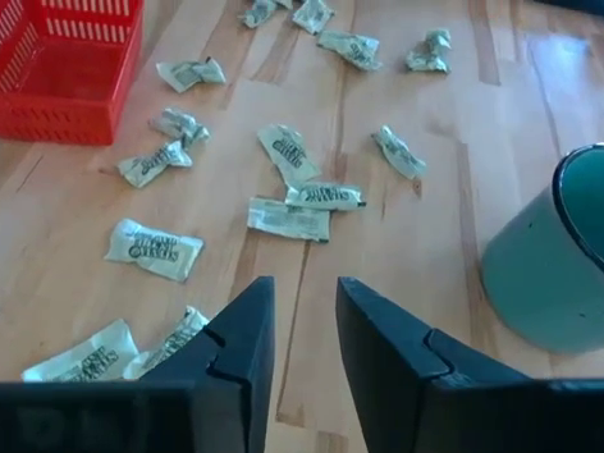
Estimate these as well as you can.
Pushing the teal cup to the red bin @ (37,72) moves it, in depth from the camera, farther
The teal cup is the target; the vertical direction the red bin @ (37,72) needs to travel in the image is down.
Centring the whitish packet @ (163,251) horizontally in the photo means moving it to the right.
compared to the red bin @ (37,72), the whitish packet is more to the right in this shot.
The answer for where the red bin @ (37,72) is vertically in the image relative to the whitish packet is up.
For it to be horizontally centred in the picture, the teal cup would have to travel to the left.
